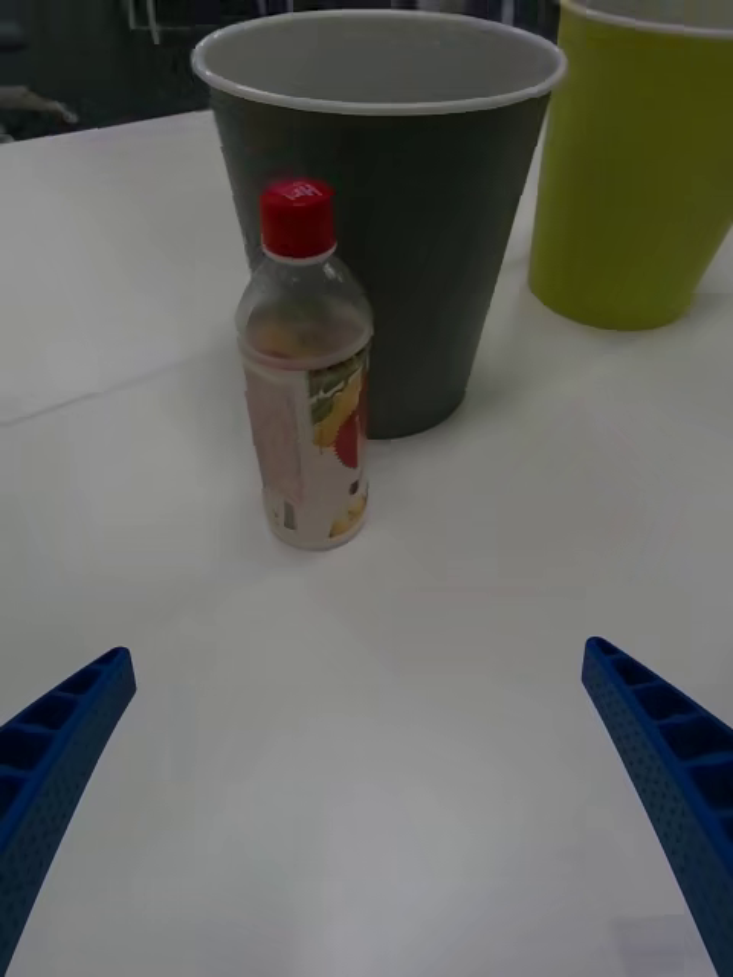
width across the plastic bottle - 2.4 inches
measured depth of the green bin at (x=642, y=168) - 17.5 inches
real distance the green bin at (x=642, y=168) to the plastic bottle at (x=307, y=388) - 13.4 inches
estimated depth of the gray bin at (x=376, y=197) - 11.9 inches
